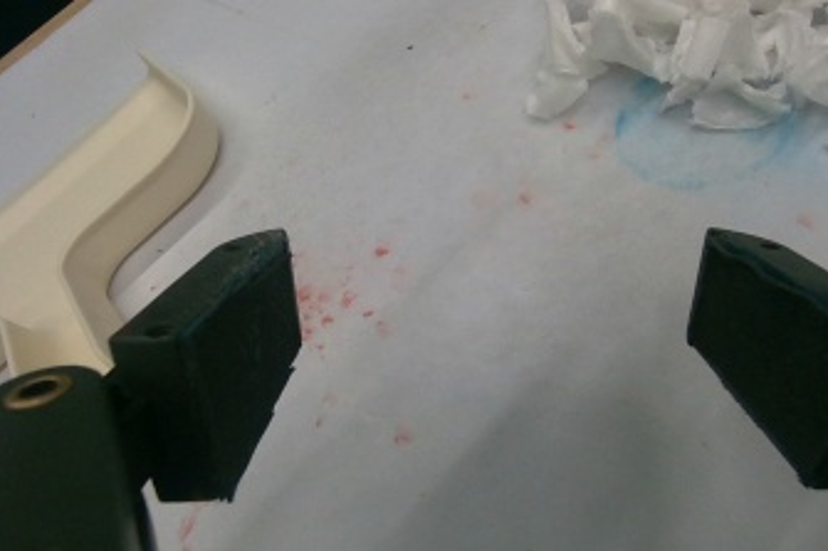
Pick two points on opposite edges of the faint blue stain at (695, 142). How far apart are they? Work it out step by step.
Actual size ~ 4.4 cm
Edges: (617, 123), (776, 162)
Size in the image = sqrt((776 - 617)**2 + (162 - 123)**2) = 164 px
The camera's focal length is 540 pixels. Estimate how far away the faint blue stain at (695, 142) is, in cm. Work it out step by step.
Depth = focal length * actual size / size in the image = 540 * 4.4 / 164 = 14.5 cm
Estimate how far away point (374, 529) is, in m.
0.123
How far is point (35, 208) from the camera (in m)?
0.237
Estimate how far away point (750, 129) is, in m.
0.145
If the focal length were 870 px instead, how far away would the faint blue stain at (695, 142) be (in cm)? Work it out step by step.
Depth = focal length * actual size / size in the image = 870 * 4.4 / 164 = 23.3 cm
